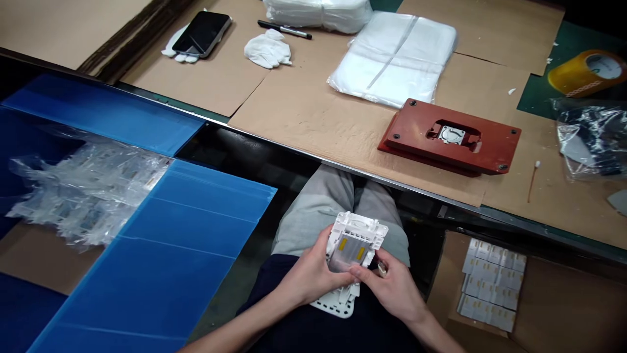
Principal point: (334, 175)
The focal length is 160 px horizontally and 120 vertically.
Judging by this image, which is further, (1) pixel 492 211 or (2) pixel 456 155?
(1) pixel 492 211

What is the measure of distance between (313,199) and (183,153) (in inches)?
42.02

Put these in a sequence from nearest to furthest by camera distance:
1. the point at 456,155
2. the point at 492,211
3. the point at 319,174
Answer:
1. the point at 456,155
2. the point at 492,211
3. the point at 319,174

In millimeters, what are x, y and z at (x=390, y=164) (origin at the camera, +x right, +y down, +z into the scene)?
(113, -30, 316)

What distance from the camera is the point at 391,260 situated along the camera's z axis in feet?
0.806

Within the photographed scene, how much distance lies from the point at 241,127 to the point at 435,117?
0.367 meters

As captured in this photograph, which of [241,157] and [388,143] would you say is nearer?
[388,143]

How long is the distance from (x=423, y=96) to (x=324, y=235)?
42.5 centimetres

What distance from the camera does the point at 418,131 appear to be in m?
0.266

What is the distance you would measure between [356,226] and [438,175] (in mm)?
213

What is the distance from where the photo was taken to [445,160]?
274 millimetres

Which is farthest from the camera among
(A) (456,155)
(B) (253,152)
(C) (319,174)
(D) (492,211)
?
(B) (253,152)

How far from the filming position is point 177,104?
0.328 metres

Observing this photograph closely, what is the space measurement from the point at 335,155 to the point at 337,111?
0.425 feet

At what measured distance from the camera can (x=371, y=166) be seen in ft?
1.029

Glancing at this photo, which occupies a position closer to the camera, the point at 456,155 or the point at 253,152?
the point at 456,155

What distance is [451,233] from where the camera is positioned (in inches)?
19.80

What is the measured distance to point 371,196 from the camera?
492mm

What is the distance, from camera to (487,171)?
26.6 cm

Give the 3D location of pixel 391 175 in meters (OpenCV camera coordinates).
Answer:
(0.115, -0.002, 0.311)

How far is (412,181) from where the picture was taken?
0.311 metres

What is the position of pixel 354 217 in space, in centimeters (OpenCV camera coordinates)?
(3.9, 10.1, 29.0)

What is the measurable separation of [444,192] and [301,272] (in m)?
0.311
